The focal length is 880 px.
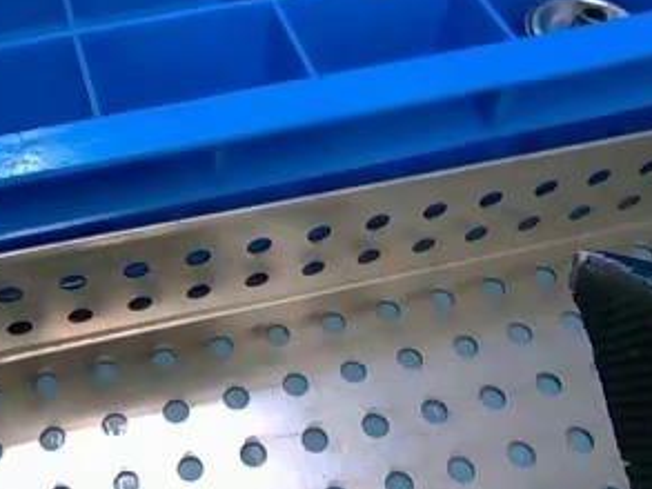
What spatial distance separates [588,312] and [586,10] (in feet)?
0.594

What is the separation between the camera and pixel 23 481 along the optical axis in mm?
191

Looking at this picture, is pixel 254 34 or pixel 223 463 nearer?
pixel 223 463

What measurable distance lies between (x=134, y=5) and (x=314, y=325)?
0.130 m

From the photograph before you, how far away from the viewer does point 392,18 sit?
0.260 m

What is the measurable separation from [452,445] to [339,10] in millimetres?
123

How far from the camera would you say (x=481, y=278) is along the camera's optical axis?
0.239m

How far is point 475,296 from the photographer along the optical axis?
236mm

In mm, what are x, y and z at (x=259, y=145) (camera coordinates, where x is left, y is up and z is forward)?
(15, 22, 195)

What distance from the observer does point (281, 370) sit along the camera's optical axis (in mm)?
216

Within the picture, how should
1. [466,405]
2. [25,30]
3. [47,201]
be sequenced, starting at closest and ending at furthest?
[47,201], [466,405], [25,30]

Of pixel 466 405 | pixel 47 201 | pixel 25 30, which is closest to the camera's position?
pixel 47 201

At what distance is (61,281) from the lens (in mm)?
192

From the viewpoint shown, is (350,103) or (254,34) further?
(254,34)

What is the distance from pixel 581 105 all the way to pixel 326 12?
0.243 ft

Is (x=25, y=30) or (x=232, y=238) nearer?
(x=232, y=238)

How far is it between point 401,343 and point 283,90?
72 mm

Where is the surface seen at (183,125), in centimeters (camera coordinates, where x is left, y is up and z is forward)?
(3.0, 2.5, 18.3)

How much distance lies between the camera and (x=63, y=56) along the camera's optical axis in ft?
0.744

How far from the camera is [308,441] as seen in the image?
206mm

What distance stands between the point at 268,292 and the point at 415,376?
4.1cm

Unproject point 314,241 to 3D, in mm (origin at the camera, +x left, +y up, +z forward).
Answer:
(3, 1, 213)

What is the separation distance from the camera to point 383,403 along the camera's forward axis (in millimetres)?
214
